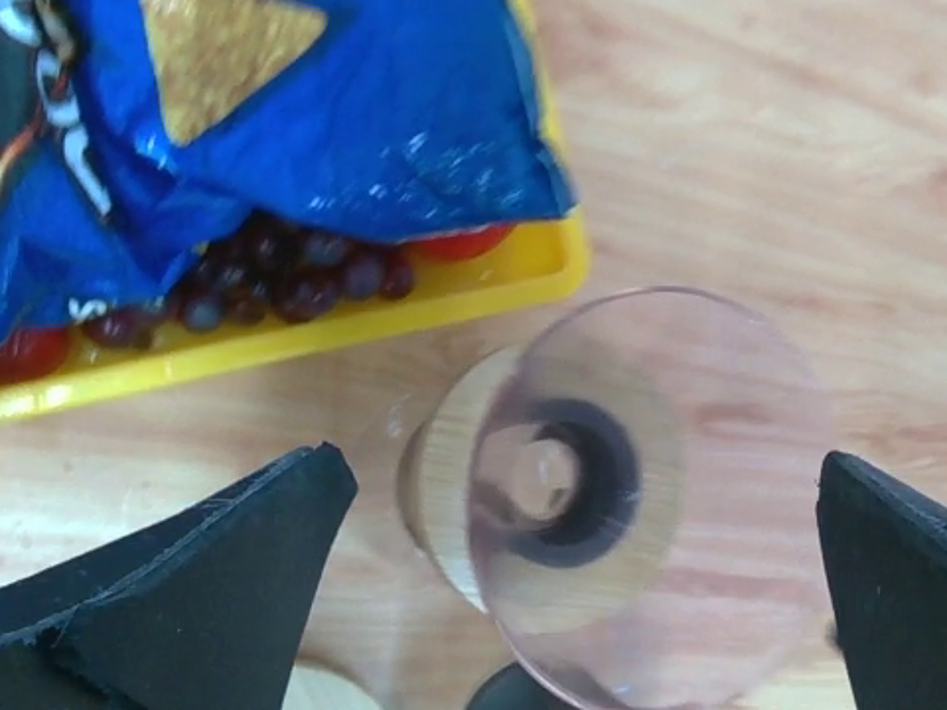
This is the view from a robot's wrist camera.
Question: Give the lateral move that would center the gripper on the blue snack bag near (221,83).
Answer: It's 4.8 in left.

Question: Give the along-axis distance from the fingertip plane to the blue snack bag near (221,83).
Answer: Roughly 7.1 in.

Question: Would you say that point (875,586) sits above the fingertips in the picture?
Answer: No.

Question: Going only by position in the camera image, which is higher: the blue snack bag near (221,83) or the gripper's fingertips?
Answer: The blue snack bag near (221,83) is higher in the camera image.

